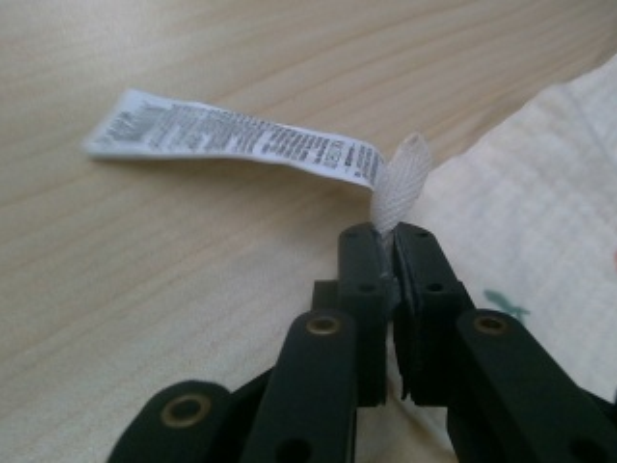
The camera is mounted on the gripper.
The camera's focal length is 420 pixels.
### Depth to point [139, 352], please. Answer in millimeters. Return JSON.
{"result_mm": 100}

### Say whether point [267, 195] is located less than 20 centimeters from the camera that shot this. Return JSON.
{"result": true}

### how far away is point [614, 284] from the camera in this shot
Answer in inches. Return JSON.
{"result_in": 5.3}

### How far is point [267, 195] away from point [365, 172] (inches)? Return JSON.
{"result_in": 1.3}

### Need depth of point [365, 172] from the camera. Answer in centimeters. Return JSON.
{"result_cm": 11.0}

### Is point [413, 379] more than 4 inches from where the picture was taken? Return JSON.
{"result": false}

